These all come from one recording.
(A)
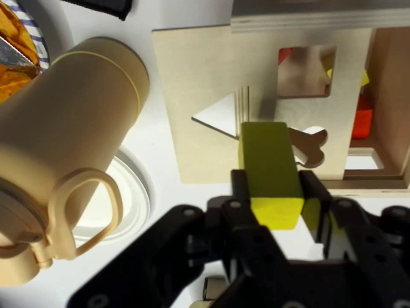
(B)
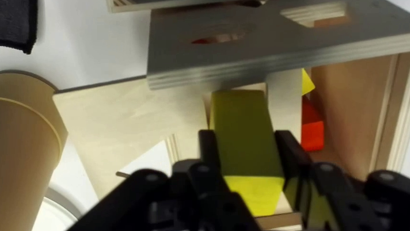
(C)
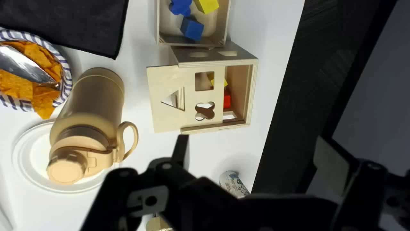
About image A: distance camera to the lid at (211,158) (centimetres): 25
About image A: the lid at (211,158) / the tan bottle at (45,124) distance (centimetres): 12
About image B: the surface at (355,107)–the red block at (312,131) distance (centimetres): 5
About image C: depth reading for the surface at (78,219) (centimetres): 66
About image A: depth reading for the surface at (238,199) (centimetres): 13
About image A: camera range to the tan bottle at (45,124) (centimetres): 21
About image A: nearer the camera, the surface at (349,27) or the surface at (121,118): surface at (349,27)
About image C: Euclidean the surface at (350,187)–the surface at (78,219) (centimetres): 76
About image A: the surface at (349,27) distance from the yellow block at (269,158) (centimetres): 9
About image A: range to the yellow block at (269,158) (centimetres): 17
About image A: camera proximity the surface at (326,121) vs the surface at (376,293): surface at (376,293)
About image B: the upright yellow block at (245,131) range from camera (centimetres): 16
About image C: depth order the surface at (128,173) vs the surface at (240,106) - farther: surface at (240,106)
